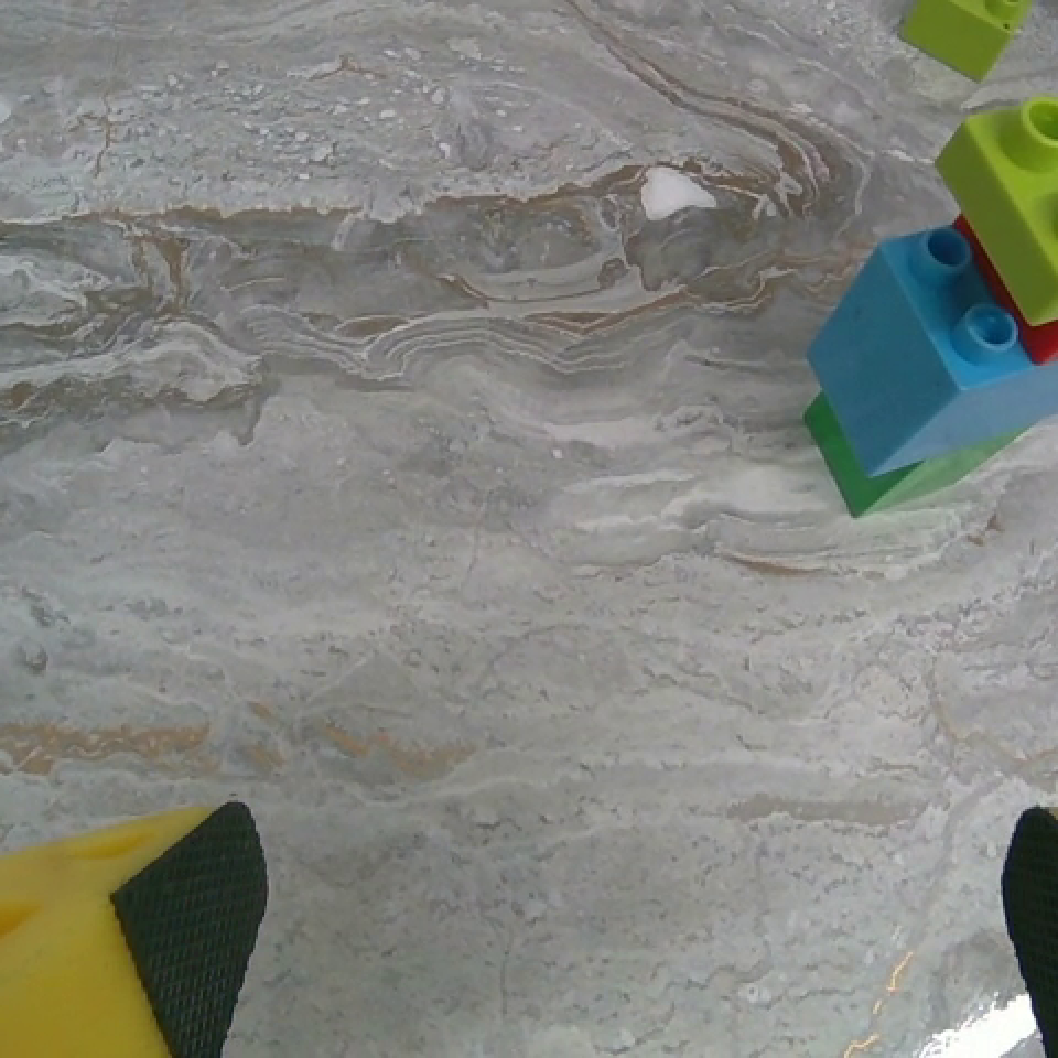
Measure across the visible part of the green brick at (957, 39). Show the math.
True size ≈ 3.2 cm
Edges: (907, 39), (1010, 39)
Size in pixels = 1010 - 907 = 103 px
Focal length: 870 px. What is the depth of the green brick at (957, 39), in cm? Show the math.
Distance = focal length · true size / size in pixels = 870 · 3.2 / 103 = 27.0 cm
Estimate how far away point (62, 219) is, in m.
0.213
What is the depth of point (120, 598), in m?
0.185
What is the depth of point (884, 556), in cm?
21.8
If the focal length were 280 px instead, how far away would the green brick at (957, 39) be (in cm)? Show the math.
Distance = focal length · true size / size in pixels = 280 · 3.2 / 103 = 8.7 cm
